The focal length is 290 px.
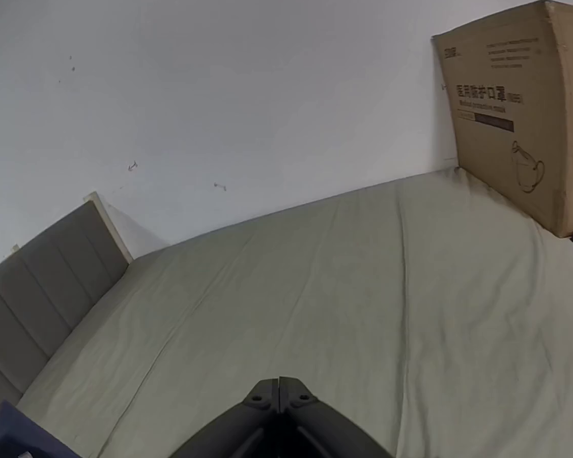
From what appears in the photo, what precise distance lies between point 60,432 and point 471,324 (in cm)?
82.9

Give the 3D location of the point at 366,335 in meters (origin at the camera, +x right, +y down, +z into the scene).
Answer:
(0.131, 0.170, 0.434)

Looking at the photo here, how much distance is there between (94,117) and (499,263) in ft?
4.789

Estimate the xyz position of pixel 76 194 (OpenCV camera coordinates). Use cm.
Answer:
(-102.2, -19.9, 116.6)

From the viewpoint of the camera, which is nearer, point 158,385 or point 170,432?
point 170,432

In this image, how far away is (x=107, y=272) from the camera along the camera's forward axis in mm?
1084

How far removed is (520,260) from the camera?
44.7 centimetres

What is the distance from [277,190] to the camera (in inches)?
43.87

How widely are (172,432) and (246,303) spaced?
32.7 cm

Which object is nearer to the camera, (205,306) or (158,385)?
(158,385)

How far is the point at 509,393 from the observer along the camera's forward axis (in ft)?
0.827

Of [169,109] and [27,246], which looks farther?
[169,109]

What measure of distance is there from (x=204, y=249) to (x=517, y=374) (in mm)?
980

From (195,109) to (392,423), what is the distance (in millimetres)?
1101

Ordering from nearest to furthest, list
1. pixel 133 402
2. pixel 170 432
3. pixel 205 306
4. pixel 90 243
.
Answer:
1. pixel 170 432
2. pixel 133 402
3. pixel 205 306
4. pixel 90 243

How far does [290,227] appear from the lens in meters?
0.937

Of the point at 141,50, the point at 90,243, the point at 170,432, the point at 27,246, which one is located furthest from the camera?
the point at 90,243

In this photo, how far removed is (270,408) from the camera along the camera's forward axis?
82 mm

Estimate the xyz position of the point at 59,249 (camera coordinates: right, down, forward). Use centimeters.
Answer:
(-86.3, 5.4, 87.8)

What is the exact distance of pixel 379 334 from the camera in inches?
16.82

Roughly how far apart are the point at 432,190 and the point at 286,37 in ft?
2.319

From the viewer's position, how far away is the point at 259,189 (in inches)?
44.01

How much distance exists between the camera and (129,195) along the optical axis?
1.160 metres
